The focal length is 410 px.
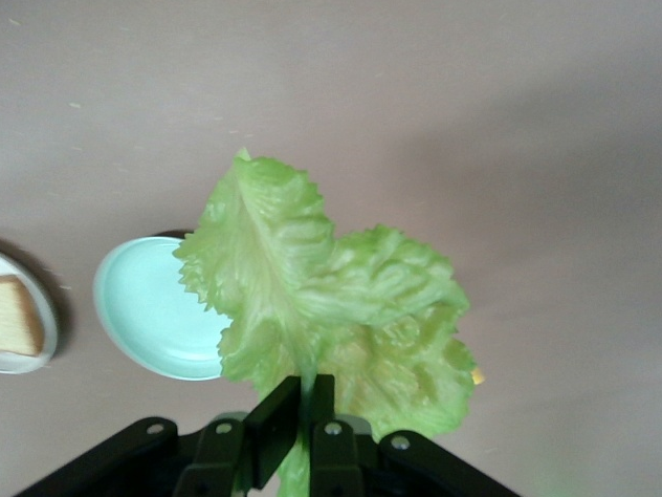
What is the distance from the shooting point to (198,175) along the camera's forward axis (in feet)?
1.437

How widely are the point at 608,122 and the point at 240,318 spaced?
1.257ft

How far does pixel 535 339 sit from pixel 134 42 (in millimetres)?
528

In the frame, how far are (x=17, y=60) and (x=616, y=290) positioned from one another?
2.193ft

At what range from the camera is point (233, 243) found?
0.155m

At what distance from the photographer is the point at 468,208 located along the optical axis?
412mm

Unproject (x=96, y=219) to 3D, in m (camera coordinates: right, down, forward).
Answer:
(-0.276, -0.034, 0.477)

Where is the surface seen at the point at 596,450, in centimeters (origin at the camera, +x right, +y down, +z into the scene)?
(34.1, 25.9, 51.2)

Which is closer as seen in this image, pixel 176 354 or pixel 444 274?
pixel 444 274

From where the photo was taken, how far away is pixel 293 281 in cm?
15.1

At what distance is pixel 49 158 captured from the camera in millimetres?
454

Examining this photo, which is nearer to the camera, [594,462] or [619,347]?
[619,347]

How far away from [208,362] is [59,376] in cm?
25.2

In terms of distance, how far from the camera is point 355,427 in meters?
0.124

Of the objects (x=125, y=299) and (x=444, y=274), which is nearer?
(x=444, y=274)

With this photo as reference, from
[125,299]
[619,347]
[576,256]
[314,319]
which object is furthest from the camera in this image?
[125,299]

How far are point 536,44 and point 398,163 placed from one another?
6.10 inches

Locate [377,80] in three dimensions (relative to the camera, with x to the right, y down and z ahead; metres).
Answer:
(0.043, -0.157, 0.378)

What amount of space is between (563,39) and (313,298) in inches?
13.64

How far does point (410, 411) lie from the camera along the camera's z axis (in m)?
0.160

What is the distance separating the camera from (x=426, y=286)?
15.7cm

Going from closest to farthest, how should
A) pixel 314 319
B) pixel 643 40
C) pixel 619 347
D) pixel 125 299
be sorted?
pixel 314 319
pixel 643 40
pixel 619 347
pixel 125 299

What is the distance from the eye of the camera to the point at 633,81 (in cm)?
35.0
